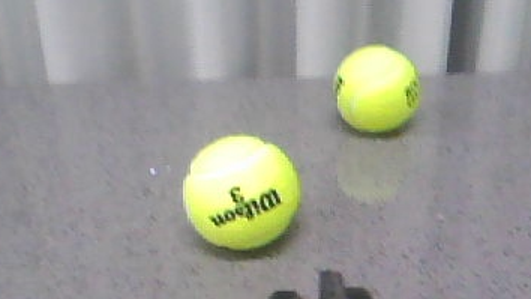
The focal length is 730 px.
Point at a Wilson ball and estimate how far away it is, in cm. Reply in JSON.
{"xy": [242, 182], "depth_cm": 40.8}
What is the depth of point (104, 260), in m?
0.435
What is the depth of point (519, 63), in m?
0.717
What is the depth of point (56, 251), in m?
0.443
